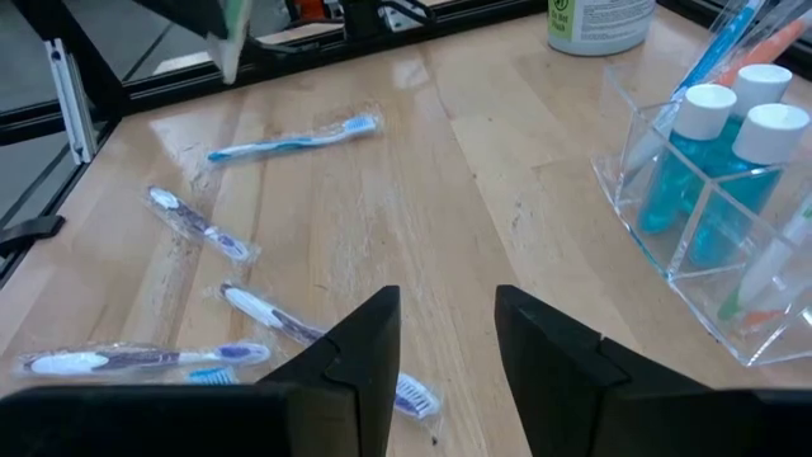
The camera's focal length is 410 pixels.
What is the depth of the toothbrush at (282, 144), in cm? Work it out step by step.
True size ≈ 18.3 cm
Endpoints: (212, 162), (377, 121)
Size in pixels = √((377 - 212)² + (162 - 121)²) = 170 px
Depth = focal length · true size / size in pixels = 410 · 18.3 / 170 = 44.1 cm
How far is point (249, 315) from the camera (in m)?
0.284
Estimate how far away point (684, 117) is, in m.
0.210
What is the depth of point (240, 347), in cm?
24.6
